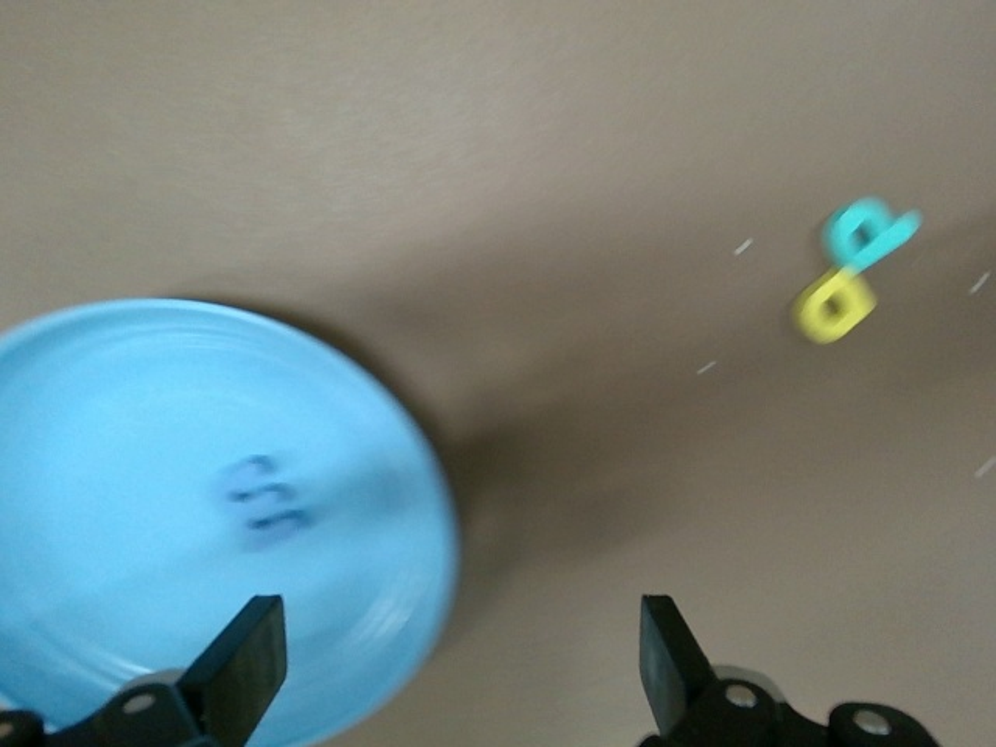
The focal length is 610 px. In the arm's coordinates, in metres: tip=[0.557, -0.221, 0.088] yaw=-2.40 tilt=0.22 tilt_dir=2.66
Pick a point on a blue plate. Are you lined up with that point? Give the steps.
Blue plate: at (203, 459)
Where the gripper would land: (460, 463)
Error right in the image ≈ -0.101 m
Error up in the image ≈ 0.010 m
Image right, in the arm's axes = (cos(yaw), sin(yaw)) = (cos(-2.40), sin(-2.40)) = (-0.737, -0.675)
Image up, in the arm's axes = (-sin(yaw), cos(yaw)) = (0.675, -0.737)
Move = error right × image right + error up × image up = -0.101 × (-0.737, -0.675) + 0.010 × (0.675, -0.737) = (0.081, 0.061) m
Target = tip + move = (0.557, -0.221) + (0.081, 0.061) = (0.638, -0.160) m
Distance to move = √(0.081² + 0.061²) = 0.101 m
Lined up (within 0.02 m)? 0.101 ≥ 0.02, so no
